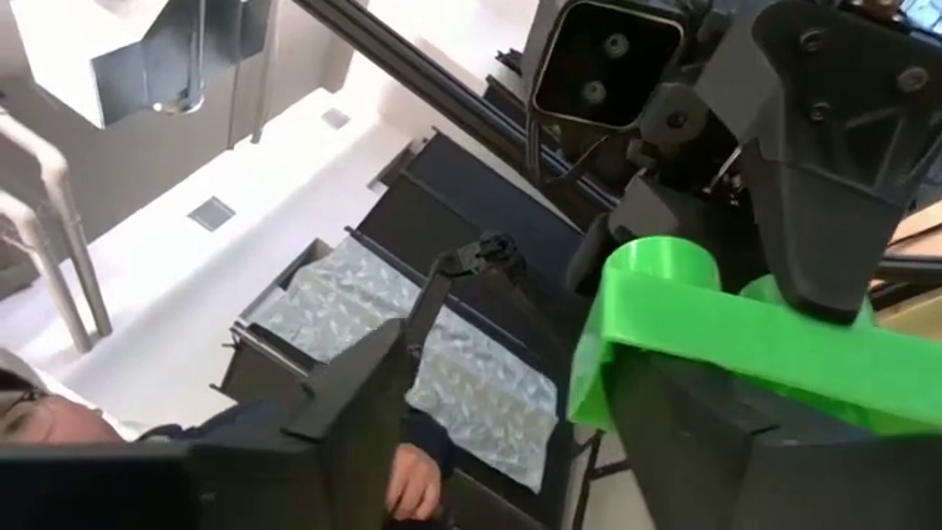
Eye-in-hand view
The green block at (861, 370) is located 0.066 m from the end effector's fingertips.
